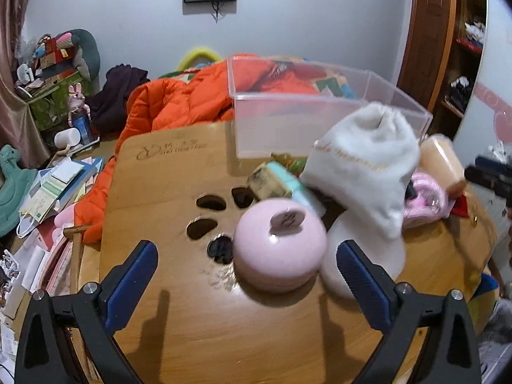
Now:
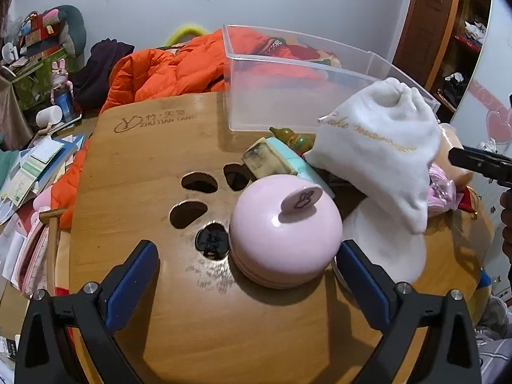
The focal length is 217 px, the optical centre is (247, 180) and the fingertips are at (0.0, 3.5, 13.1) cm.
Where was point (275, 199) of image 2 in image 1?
[266, 218]
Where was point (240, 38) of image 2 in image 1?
[245, 68]
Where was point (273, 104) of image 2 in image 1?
[276, 131]
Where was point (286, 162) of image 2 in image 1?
[283, 185]
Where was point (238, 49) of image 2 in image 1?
[244, 78]
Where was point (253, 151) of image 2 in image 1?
[255, 175]
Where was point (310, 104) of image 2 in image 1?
[311, 127]
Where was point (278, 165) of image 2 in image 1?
[276, 187]
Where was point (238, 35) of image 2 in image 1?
[243, 66]
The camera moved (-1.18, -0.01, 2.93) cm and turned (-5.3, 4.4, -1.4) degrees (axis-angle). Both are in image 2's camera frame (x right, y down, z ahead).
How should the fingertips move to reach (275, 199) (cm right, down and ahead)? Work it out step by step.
In image 1: (266, 218)
Lens distortion: small
With the camera's turn undone = (266, 218) rotated by (5.3, -4.4, 1.4) degrees = (248, 198)
Disparity in x = 248 - 275 = -27 px
Pixels from centre = 248 - 247 = 1 px
Depth = (focal length × move right - pixels from centre × move ahead) / disparity = (217 × (-1.18) - 1 × 2.93) / (-27) = (-256.06 - 2.93) / (-27) = -258.99 / (-27) = 9.6 cm
Right of the camera = (x - centre x) × depth / focal length = (275 - 247) × 9.6 / 217 = 1.2 cm
Down from the camera = (y - centre y) × depth / focal length = (199 - 180) × 9.6 / 217 = 0.8 cm
Offset = (right, down, depth) - fingertips = (1.2, 0.8, 9.6) - (0.0, 3.5, 13.1) = (1.2, -2.7, -3.5) cm
Is that point where the fingertips would close? no
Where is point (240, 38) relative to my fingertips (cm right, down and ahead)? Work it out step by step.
In image 1: (245, 68)
Lens distortion: too large to triangulate
Depth ≈ 25.1 cm
Right of the camera ≈ -0.9 cm
Down from the camera ≈ -19.5 cm
Offset = (right, down, depth) - fingertips = (-0.9, -19.5, 25.1) - (0.0, 3.5, 13.1) = (-0.9, -23.0, 12.0) cm
Is that point where the fingertips would close? no
